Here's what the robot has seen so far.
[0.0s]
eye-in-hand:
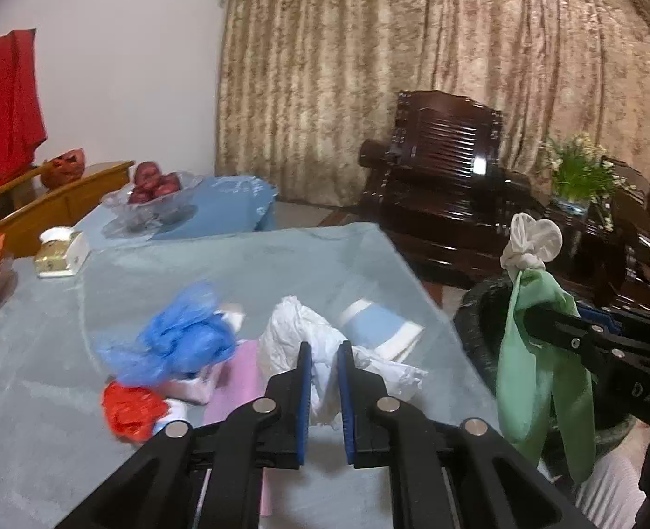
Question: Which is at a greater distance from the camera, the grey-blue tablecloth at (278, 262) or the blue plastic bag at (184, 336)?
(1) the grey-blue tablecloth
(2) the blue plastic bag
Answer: (1)

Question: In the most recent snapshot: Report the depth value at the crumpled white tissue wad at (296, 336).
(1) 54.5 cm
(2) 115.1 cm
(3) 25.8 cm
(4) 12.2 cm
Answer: (4)

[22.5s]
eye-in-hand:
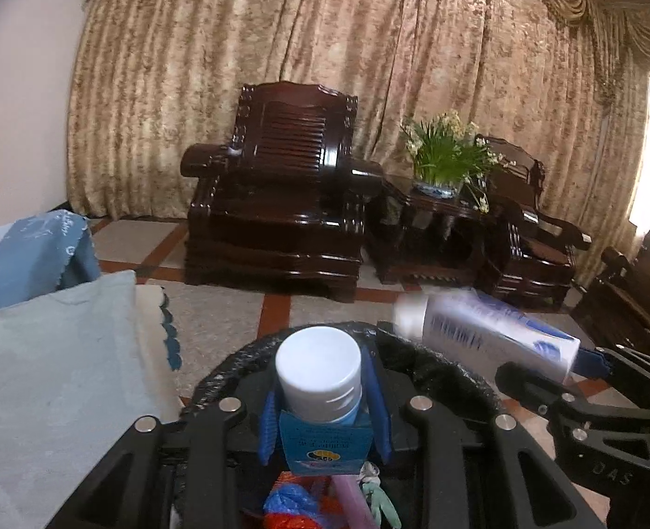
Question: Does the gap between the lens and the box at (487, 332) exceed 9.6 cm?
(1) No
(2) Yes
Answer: (2)

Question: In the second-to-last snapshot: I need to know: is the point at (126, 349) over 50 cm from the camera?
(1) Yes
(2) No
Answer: (2)

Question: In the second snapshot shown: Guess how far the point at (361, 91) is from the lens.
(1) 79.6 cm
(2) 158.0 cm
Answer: (2)

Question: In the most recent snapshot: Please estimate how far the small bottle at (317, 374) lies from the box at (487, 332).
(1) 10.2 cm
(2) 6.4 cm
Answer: (1)

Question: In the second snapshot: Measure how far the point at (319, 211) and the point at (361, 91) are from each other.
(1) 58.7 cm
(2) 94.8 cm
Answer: (2)

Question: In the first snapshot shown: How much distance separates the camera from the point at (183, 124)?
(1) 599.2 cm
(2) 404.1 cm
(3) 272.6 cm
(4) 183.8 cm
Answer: (4)

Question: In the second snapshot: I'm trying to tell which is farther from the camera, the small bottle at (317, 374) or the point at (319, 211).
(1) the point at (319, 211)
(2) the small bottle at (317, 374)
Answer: (1)

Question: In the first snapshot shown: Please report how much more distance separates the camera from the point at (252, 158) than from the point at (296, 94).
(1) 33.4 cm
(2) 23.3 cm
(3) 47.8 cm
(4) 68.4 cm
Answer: (1)

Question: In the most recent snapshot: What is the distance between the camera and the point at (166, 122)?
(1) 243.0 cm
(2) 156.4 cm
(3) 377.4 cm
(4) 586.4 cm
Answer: (2)

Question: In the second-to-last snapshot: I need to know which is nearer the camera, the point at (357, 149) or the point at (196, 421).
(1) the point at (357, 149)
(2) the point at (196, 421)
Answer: (2)

